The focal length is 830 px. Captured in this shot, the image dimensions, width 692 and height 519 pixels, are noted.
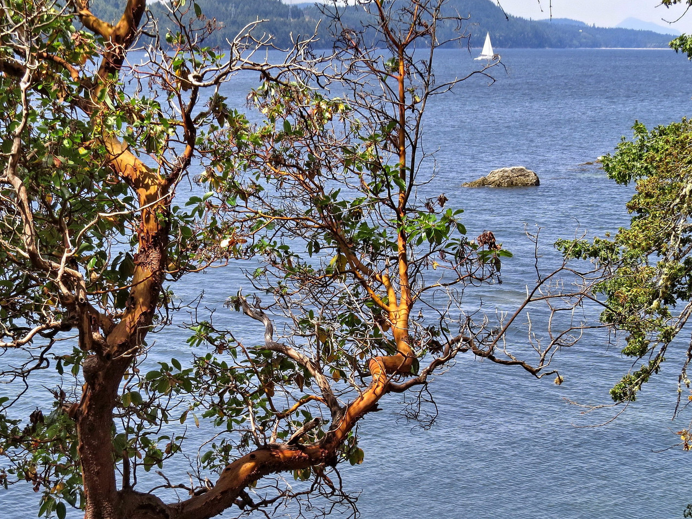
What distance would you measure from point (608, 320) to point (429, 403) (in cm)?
1242

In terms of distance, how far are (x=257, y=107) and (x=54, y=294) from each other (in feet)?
8.59

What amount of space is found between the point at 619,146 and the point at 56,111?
14.1 metres

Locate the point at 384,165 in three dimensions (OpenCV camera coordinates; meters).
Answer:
(0.33, -0.81, 7.17)

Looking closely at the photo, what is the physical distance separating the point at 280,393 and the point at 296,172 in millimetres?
5858

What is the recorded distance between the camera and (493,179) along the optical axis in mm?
46343

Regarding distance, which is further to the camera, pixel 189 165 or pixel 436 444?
pixel 436 444

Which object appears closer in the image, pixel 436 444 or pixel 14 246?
pixel 14 246

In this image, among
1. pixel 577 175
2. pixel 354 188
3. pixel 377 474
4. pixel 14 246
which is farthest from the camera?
pixel 577 175

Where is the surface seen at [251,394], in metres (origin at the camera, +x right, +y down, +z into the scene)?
(-0.80, 1.15, 7.06)

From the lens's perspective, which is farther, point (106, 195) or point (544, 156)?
point (544, 156)

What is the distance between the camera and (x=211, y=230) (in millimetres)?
7090

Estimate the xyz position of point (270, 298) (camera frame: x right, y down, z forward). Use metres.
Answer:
(-1.97, 1.03, 21.83)

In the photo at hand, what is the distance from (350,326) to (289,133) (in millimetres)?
1828

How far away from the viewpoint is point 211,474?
18.4 meters

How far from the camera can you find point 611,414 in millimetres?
22864

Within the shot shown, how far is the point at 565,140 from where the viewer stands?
66229 millimetres

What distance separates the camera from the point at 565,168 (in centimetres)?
5285

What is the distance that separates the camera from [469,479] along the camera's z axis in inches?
775

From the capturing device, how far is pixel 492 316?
86.3 feet

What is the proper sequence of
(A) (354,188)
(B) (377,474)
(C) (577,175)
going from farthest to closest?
(C) (577,175) > (B) (377,474) > (A) (354,188)

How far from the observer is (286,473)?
19.8 meters

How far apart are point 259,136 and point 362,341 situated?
6.37 feet
